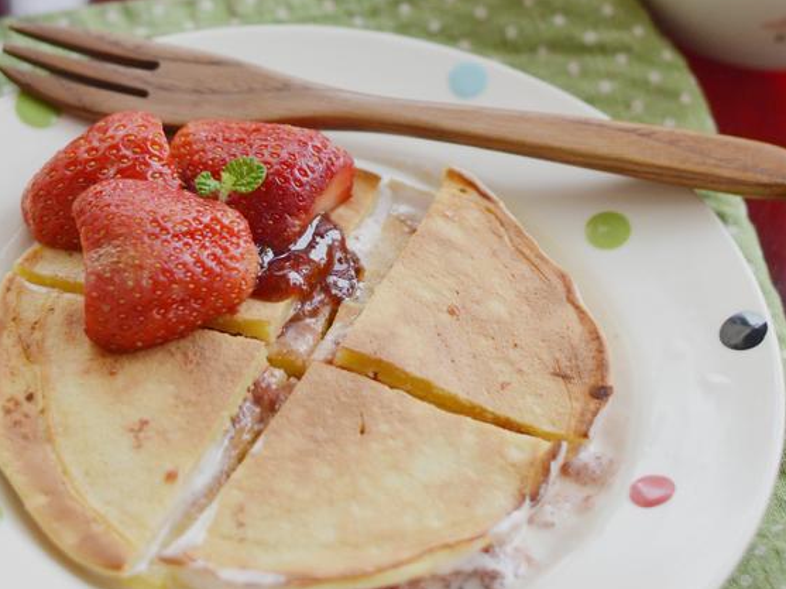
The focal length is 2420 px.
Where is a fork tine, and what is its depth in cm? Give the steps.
Position in the image: (93, 44)
Edge pixels: (7, 24), (158, 60)
Size in the image = √((158 - 7)² + (60 - 24)²) = 155 px
True size ≈ 3.7 cm
Depth = focal length × true size / size in the image = 2420 × 3.7 / 155 = 57.8 cm
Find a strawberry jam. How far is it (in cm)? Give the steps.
Position in the image: (309, 267)
Edge pixels: (256, 286), (352, 253)
Size in the image = √((352 - 256)² + (286 - 253)²) = 102 px
True size ≈ 2.2 cm
Depth = focal length × true size / size in the image = 2420 × 2.2 / 102 = 52.2 cm
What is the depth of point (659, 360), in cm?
51.4
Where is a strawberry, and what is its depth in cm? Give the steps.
Position in the image: (285, 173)
Edge pixels: (172, 141), (347, 197)
Size in the image = √((347 - 172)² + (197 - 141)²) = 184 px
True size ≈ 4.0 cm
Depth = focal length × true size / size in the image = 2420 × 4.0 / 184 = 52.6 cm
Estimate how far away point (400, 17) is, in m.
0.595
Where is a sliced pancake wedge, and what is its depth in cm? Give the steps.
Position in the image: (356, 493)
Edge pixels: (164, 552), (548, 442)
Size in the image = √((548 - 164)² + (552 - 442)²) = 399 px
True size ≈ 8.0 cm
Depth = focal length × true size / size in the image = 2420 × 8.0 / 399 = 48.5 cm
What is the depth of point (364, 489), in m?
0.483
